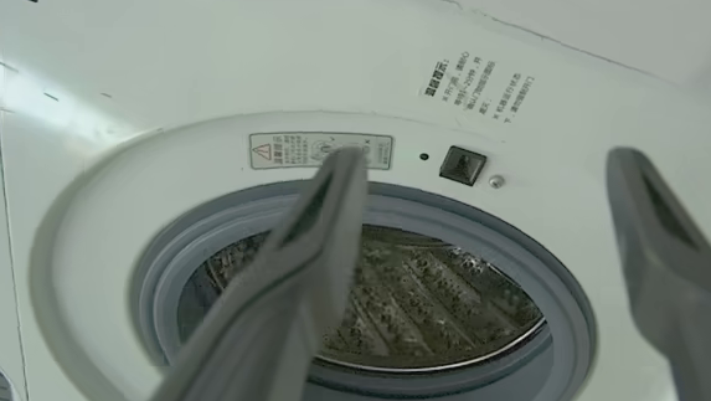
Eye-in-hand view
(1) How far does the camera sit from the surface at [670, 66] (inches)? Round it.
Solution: Roughly 11 inches from the viewpoint.
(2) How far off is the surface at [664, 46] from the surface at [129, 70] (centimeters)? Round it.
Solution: My estimate is 27 centimeters.
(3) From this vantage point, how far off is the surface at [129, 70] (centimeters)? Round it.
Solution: Close to 32 centimeters.
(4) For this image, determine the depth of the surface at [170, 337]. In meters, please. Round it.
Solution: That's 0.51 meters.
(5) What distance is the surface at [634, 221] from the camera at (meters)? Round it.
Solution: I'd estimate 0.09 meters.
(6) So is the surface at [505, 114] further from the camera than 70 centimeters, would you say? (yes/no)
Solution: No.
